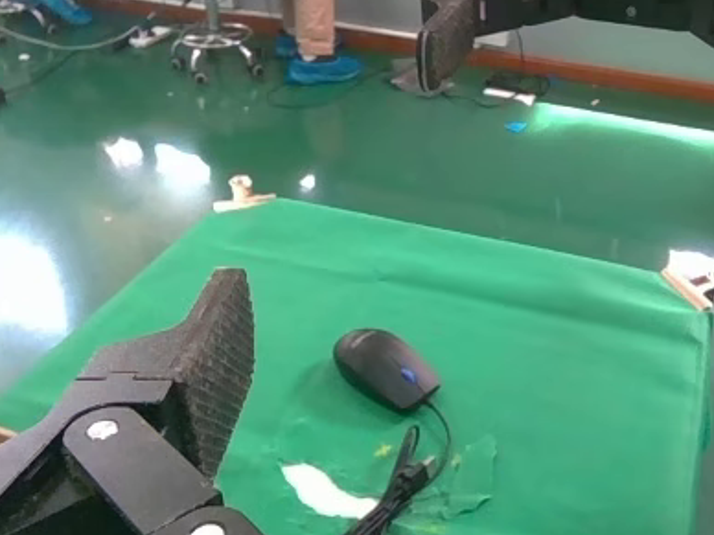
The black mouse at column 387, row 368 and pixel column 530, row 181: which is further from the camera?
Pixel column 530, row 181.

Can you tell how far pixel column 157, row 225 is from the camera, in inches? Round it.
101 inches.

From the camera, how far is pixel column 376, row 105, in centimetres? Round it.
319 centimetres.

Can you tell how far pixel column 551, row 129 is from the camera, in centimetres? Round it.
294 centimetres.

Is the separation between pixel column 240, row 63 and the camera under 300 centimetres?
Nope.

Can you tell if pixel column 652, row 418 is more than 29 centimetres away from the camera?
Yep.

